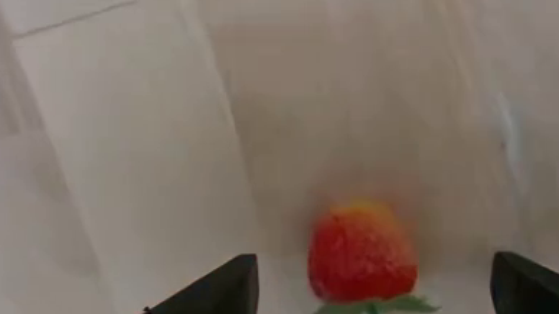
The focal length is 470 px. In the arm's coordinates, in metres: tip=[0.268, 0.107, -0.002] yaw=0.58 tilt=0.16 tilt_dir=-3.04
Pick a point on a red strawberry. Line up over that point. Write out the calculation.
Red strawberry: at (362, 255)
Where the gripper would land: (373, 271)
Gap right in the picture ≈ -0.002 m
Gap up in the picture ≈ 0.007 m
Picture right, in the arm's axes = (cos(yaw), sin(yaw)) = (cos(0.58), sin(0.58)) = (0.836, 0.548)
Picture up, in the arm's axes = (-sin(yaw), cos(yaw)) = (-0.548, 0.836)
Move = gap right × picture right + gap up × picture up = -0.002 × (0.836, 0.548) + 0.007 × (-0.548, 0.836) = (-0.006, 0.005) m
New position = tip + move = (0.268, 0.107) + (-0.006, 0.005) = (0.262, 0.112) m
Length of the move = √((-0.006)² + 0.005²) = 0.008 m
Already lined up (within 0.02 m)? 0.008 < 0.02, so yes
